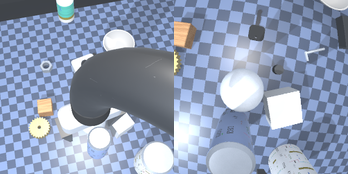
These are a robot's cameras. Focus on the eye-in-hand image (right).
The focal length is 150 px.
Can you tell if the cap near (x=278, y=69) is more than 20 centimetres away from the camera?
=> Yes.
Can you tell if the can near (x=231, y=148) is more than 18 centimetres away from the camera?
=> No.
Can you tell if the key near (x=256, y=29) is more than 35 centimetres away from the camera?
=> No.
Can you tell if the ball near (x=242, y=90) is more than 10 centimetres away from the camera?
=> Yes.
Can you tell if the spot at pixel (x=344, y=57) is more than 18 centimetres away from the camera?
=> Yes.
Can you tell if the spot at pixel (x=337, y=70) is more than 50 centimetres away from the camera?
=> No.
